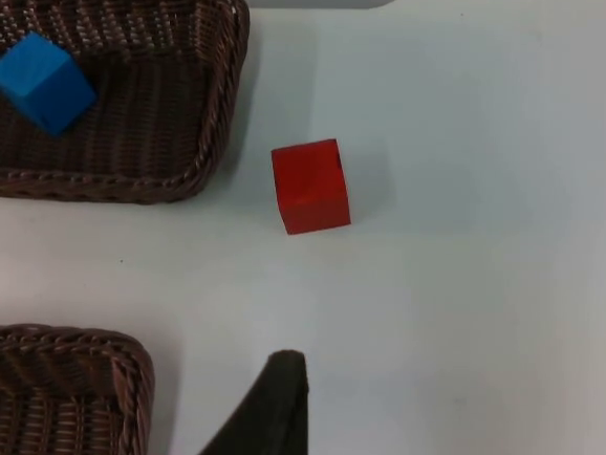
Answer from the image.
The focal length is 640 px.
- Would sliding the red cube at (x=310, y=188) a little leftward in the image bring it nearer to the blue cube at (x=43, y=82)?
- Yes
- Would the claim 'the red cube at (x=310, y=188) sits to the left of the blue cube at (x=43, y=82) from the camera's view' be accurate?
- No
